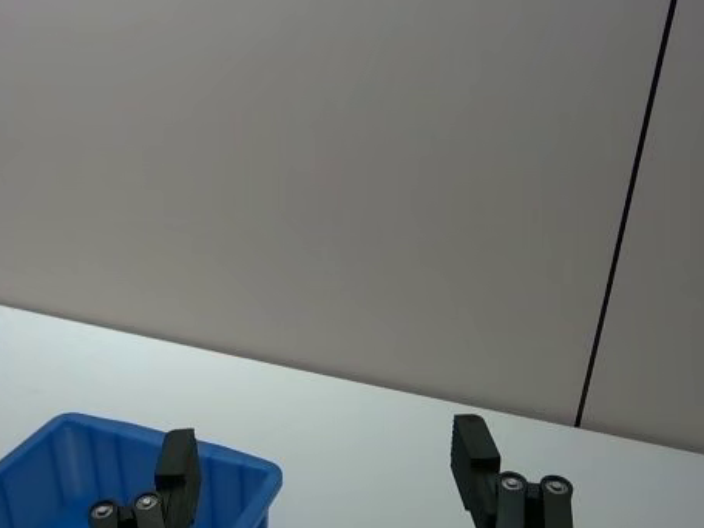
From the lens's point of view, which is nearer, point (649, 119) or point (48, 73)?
point (649, 119)

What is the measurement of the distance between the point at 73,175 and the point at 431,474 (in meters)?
0.49

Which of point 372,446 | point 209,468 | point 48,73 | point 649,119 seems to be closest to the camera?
point 209,468

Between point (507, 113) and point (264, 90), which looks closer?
point (507, 113)

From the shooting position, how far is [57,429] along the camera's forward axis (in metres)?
0.42

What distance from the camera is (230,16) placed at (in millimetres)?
554

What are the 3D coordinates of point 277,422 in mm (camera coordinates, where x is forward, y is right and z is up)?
(558, -70, -148)

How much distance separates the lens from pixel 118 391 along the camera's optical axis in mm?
588

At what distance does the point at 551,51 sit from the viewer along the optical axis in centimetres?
49.2

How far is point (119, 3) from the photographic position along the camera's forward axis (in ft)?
1.90

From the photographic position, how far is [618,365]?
55.8cm

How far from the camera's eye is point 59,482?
424mm

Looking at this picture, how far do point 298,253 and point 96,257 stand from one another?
0.835ft

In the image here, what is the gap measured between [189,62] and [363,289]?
0.28 metres

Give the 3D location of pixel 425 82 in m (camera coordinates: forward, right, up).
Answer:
(0.526, 0.061, 0.153)

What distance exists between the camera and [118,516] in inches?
5.23

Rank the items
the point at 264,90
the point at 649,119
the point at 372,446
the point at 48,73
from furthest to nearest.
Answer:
the point at 48,73
the point at 264,90
the point at 372,446
the point at 649,119

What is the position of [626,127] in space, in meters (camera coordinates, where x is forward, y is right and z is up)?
(0.495, 0.214, 0.107)

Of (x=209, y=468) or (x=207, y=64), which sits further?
(x=207, y=64)

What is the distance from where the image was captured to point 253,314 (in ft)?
2.14

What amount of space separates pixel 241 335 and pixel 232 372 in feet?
0.16

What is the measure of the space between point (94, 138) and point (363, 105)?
29.9 cm

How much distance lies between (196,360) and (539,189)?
15.30 inches
